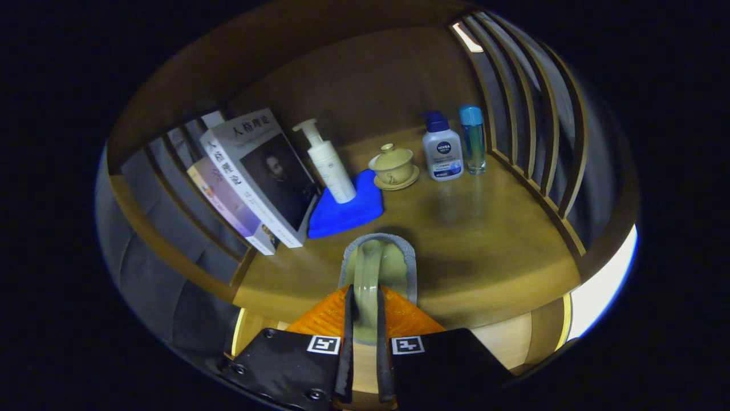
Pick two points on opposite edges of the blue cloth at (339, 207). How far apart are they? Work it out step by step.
Physical span: about 13.2 cm
Edges: (310, 221), (380, 190)
Span in pixels = sqrt((380 - 310)^2 + (221 - 190)^2) = 77 px
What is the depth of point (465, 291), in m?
0.16
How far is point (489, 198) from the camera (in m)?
0.23
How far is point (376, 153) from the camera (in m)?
0.36
